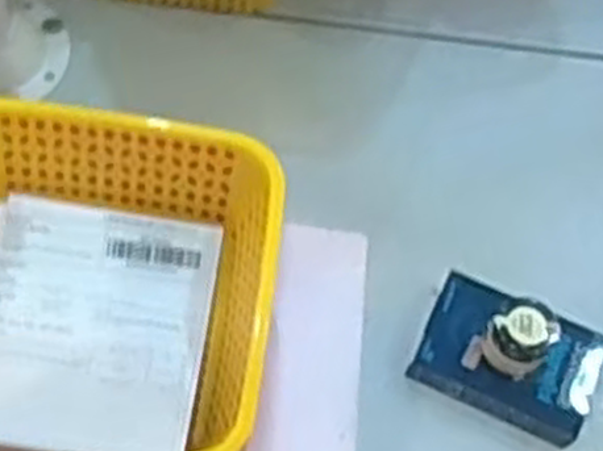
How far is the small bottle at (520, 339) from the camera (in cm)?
70.8
